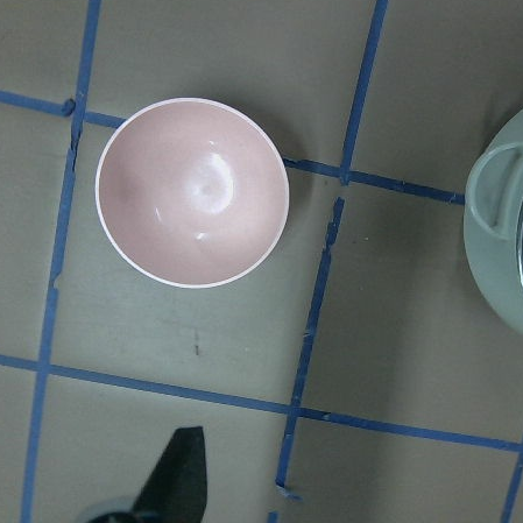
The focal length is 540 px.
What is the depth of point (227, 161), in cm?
48.3
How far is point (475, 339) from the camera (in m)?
0.526
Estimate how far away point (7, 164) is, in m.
0.490
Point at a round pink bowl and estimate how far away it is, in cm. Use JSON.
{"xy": [193, 196], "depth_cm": 48.9}
